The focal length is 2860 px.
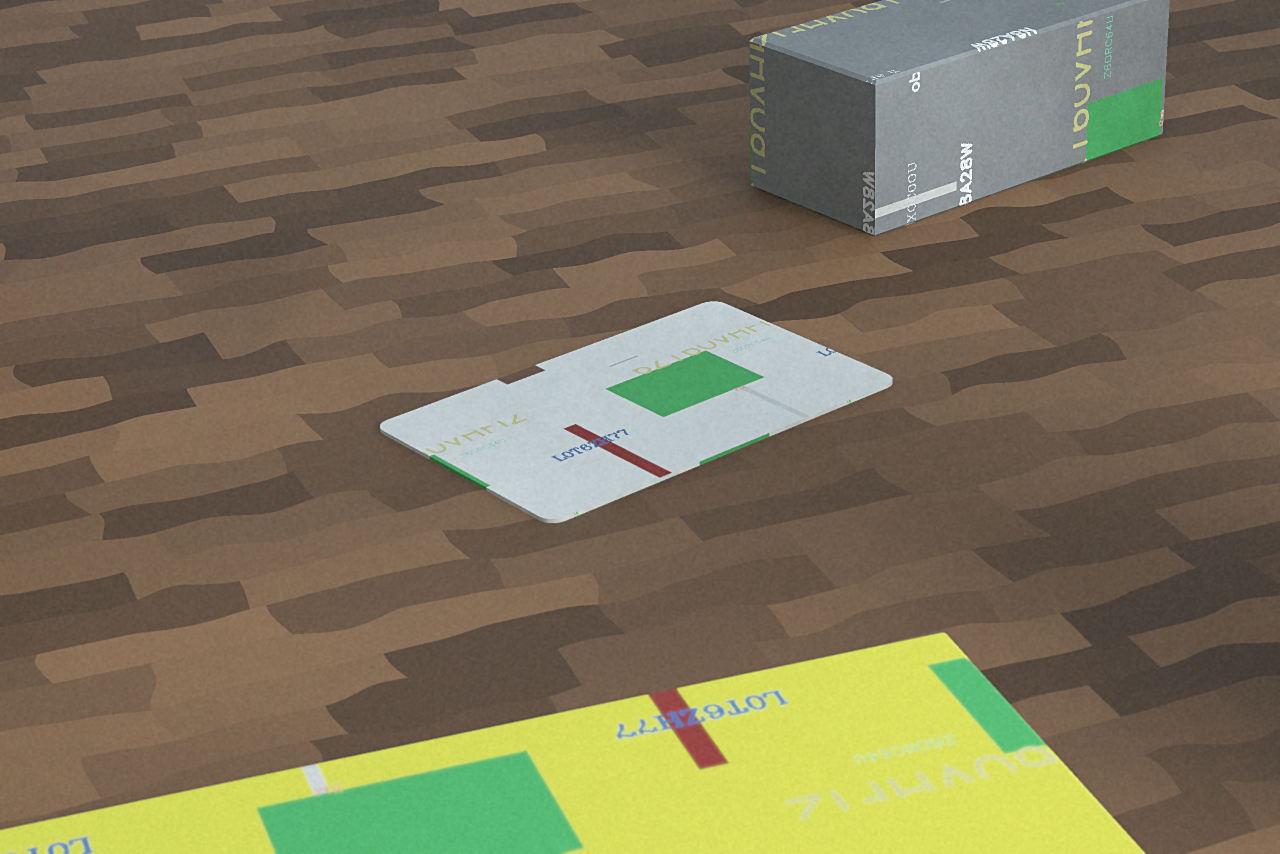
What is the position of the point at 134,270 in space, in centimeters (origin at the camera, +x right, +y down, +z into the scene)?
(-10.9, -3.4, 61.5)

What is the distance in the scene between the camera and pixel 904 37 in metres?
0.629

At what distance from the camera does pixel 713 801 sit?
1.040ft

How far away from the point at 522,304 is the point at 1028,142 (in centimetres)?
12.7

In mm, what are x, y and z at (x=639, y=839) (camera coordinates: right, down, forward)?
(0, 45, 311)

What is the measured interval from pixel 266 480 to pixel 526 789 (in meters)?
0.213

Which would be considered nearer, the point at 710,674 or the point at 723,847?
the point at 723,847

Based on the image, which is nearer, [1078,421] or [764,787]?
[764,787]

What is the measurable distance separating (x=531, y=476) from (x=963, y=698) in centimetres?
19.5

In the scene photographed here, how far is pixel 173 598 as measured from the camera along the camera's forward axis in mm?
484

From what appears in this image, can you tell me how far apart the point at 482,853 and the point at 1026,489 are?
0.222 m

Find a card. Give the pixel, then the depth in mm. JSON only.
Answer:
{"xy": [633, 409], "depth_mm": 544}

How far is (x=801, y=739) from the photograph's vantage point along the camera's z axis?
0.328 meters

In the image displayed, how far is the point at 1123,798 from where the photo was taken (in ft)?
1.383

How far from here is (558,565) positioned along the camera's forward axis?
49.1 centimetres

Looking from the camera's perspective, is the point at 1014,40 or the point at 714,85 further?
the point at 714,85

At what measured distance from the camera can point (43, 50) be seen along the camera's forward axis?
75.2 cm

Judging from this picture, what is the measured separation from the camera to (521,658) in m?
0.463
